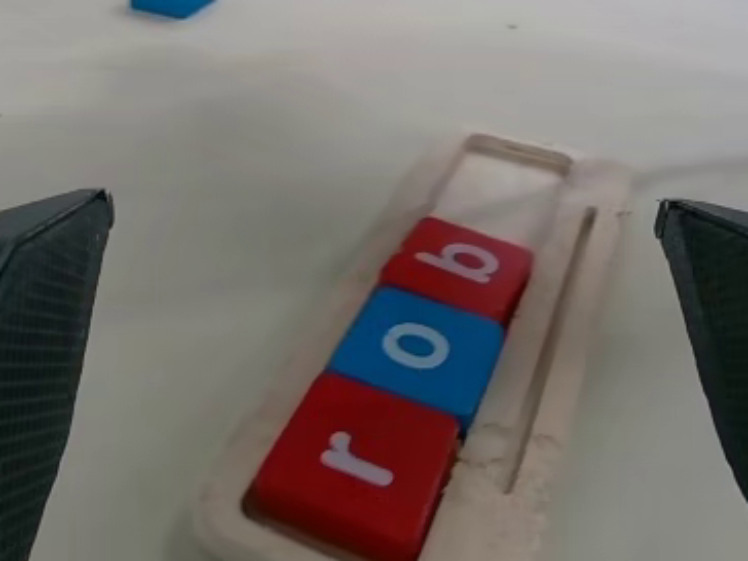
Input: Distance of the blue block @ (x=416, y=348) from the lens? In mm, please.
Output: 185 mm
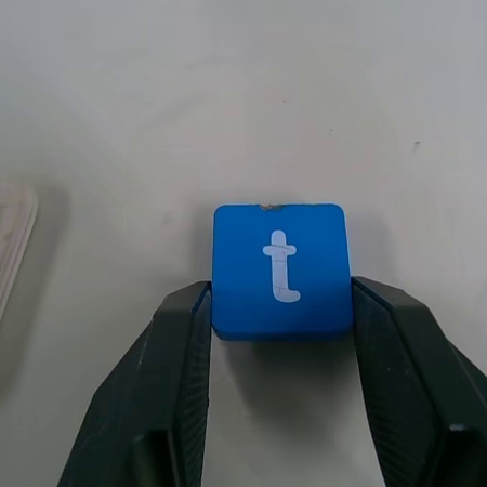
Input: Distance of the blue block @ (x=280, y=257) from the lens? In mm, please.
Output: 100 mm
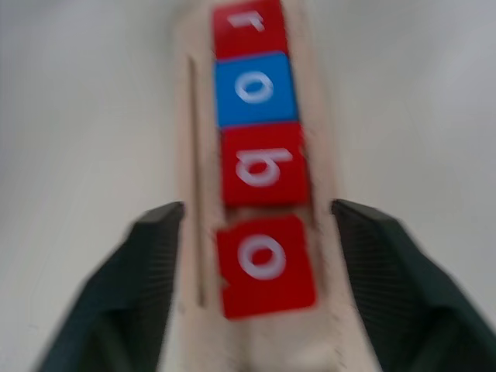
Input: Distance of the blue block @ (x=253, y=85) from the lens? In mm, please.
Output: 115 mm
